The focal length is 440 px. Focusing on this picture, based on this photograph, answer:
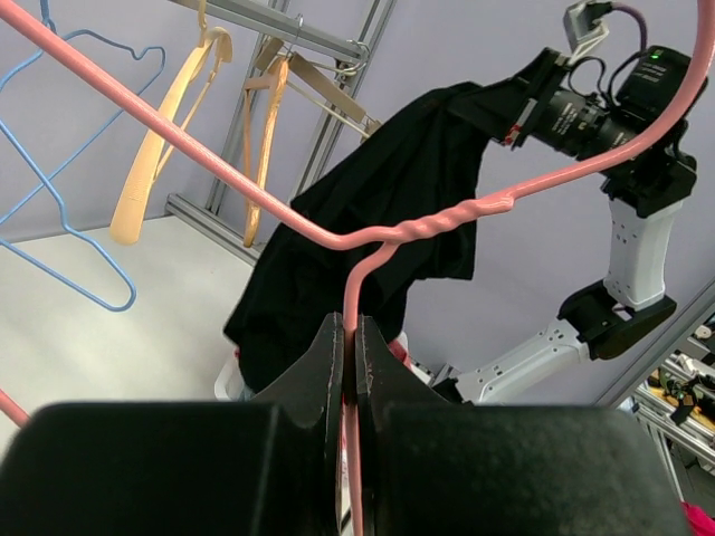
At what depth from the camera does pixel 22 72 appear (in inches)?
25.07

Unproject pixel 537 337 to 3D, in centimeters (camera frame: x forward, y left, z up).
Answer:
(64.6, -26.6, -9.8)

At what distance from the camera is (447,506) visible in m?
0.034

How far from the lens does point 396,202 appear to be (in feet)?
1.580

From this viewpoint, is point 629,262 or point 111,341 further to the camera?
point 111,341

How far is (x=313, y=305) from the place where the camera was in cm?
51.2

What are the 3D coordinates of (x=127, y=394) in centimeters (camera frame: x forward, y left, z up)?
(59.6, 31.9, -16.9)

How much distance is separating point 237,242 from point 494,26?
2.262 feet

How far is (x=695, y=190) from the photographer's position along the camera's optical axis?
2.376 ft

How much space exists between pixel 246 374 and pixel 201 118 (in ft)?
2.245

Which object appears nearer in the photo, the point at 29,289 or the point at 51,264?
the point at 29,289

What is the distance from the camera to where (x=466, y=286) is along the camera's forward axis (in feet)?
3.050

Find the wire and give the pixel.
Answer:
(168, 134)

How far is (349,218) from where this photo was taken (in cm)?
48.2

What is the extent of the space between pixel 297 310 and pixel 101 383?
0.311 meters

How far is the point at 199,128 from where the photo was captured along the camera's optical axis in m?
0.997

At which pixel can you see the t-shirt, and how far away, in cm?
[380,212], 48.1 cm

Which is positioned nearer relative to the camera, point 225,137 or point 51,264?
point 51,264

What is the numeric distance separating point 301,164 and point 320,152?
1.97 inches
